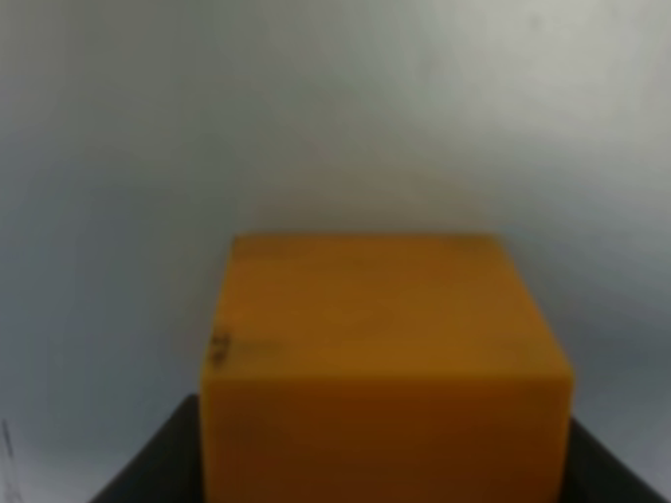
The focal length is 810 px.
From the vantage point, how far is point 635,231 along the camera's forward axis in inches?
5.13

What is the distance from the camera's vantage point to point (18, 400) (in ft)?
0.50

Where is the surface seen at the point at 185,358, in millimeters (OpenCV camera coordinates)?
(-27, 19, 146)

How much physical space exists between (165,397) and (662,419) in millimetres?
88

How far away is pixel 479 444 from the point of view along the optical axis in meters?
0.10

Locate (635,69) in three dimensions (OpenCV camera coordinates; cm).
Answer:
(4.4, -2.7, 12.0)

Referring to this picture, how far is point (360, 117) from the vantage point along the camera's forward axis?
0.410 feet

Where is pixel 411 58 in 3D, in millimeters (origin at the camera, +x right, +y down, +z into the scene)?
(11, -29, 121)

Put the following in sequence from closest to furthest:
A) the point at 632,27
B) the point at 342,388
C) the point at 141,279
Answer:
1. the point at 342,388
2. the point at 632,27
3. the point at 141,279

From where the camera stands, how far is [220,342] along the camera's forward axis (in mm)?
100

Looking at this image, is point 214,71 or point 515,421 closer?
point 515,421

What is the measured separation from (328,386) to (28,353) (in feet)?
0.25

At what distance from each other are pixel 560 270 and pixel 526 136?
0.02 m

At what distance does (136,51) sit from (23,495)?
92 millimetres

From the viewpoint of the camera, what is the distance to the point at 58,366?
14.8 centimetres

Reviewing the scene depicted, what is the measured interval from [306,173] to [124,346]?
0.05 m

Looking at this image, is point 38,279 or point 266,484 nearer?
point 266,484

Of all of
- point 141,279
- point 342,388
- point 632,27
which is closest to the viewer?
point 342,388

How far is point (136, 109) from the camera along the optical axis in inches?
5.00

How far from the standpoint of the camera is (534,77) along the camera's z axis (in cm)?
12.1

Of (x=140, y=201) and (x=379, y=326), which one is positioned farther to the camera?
(x=140, y=201)

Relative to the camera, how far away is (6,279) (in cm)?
14.1

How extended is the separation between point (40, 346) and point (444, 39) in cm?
8.8
